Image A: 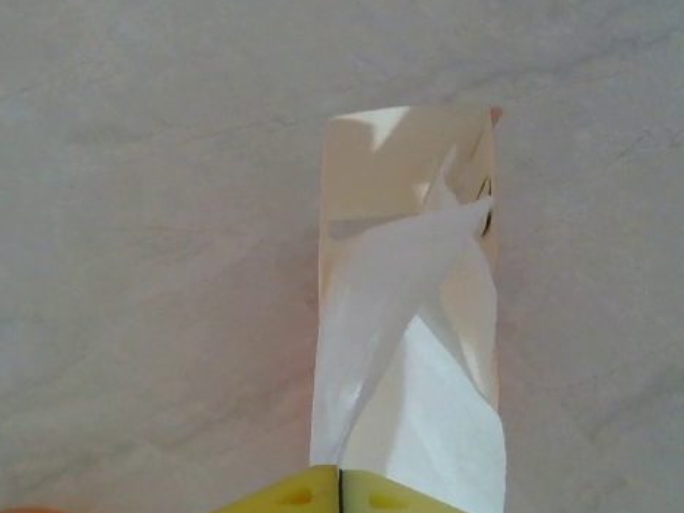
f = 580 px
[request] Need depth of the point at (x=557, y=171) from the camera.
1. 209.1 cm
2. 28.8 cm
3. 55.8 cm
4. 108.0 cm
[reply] 2
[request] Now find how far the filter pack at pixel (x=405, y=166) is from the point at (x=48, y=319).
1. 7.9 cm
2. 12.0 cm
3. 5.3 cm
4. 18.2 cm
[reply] 4
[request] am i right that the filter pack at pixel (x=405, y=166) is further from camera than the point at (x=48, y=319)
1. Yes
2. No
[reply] 2
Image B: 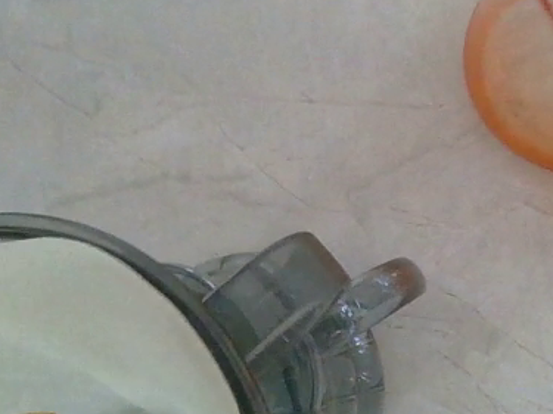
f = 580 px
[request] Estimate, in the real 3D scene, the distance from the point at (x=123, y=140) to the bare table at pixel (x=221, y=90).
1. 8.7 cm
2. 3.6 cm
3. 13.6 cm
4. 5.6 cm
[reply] 4
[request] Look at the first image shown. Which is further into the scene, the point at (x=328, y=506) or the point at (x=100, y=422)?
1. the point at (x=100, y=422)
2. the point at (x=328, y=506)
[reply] 1
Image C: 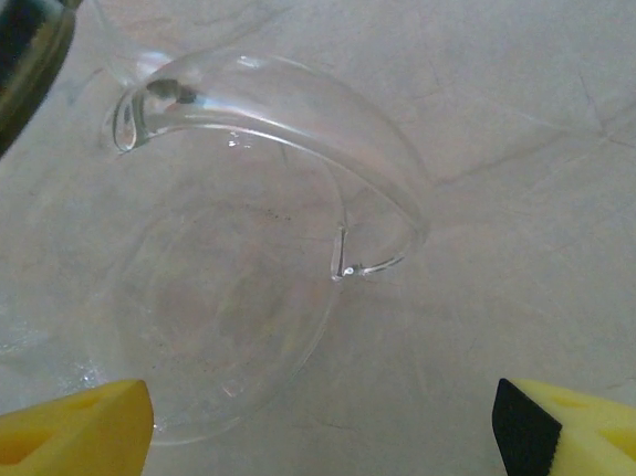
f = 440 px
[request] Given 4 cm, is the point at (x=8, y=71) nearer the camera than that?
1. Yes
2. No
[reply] 2
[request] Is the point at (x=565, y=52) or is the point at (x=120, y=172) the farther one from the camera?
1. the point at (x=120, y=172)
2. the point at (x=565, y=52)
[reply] 1
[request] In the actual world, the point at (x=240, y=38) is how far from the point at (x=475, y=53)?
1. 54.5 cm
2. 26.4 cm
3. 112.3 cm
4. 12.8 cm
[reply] 4
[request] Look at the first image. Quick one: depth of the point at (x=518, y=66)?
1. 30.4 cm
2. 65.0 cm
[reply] 1
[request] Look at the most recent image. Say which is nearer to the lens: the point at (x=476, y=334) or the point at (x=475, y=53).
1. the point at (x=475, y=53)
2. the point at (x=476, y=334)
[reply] 2
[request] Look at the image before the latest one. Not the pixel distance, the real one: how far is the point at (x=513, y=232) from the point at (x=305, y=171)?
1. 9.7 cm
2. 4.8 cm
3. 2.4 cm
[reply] 1
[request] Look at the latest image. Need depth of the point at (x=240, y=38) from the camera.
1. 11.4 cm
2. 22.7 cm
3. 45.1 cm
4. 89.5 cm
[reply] 2
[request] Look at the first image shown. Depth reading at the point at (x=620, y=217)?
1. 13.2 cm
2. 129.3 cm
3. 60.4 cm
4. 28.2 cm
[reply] 4
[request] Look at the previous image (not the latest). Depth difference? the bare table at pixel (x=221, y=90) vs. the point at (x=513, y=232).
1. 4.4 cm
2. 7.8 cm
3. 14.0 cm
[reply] 1
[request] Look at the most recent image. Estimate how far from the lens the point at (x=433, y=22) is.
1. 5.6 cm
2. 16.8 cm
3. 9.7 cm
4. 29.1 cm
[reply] 2
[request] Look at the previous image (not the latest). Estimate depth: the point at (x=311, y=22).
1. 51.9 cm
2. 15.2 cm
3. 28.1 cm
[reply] 3
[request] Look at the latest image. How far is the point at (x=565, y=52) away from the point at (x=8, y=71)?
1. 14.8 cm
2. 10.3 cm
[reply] 1
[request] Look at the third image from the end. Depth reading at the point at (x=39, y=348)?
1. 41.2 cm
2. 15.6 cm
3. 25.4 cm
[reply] 3
